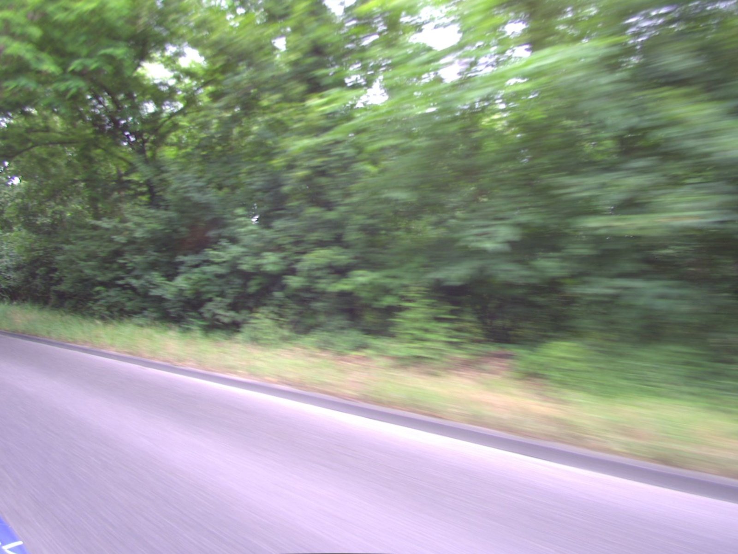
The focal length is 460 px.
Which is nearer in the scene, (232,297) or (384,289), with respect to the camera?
(384,289)

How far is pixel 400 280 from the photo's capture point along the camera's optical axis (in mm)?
7955

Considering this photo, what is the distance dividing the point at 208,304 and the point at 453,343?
6490mm

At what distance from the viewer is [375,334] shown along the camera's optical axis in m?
8.83

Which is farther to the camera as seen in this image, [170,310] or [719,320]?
[170,310]

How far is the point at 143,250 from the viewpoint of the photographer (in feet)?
40.6

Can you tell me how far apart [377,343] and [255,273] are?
3928 millimetres

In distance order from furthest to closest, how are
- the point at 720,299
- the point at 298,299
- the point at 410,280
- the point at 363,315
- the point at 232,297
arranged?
the point at 232,297 → the point at 298,299 → the point at 363,315 → the point at 410,280 → the point at 720,299

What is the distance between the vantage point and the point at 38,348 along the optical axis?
1096 cm

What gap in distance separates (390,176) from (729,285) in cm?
442

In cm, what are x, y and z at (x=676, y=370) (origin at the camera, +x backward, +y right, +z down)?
(-514, 327, 96)

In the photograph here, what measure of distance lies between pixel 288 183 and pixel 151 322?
17.6 ft

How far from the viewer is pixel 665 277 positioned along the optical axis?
576 cm

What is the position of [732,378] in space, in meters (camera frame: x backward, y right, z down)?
(-4.97, 3.72, 1.01)

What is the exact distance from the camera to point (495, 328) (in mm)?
8158

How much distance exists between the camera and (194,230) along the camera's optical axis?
11112 millimetres

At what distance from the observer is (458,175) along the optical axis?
7.45 meters

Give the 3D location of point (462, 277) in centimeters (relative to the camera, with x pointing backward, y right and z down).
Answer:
(-637, 127, 1)

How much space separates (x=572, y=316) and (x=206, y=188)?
7.37m

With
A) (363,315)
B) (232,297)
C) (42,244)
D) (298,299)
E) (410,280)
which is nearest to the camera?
(410,280)

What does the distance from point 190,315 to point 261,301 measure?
5.95 ft

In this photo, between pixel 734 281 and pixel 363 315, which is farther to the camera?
pixel 363 315

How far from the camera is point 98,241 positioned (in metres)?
12.3
